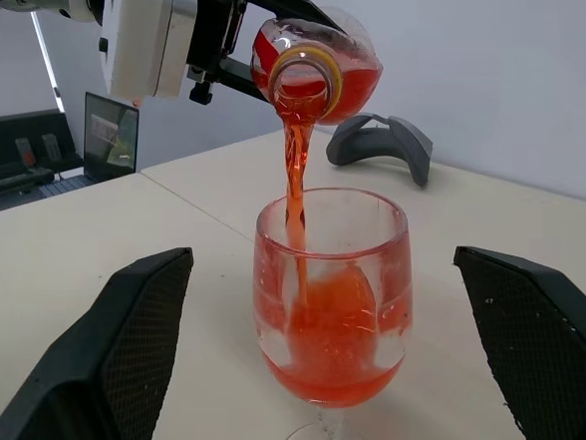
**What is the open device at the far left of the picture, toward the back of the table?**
A laptop

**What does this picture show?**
A robot gripper tips a bottle to pour a red drink into a stemmed glass on a pale table, with the black fingers of another gripper on either side of the glass.

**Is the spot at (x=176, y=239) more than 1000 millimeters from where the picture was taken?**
No

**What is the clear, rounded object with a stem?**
It is a drinking glass, like a wine glass.

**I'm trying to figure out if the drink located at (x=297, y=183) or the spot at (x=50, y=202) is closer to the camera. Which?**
drink located at (x=297, y=183)

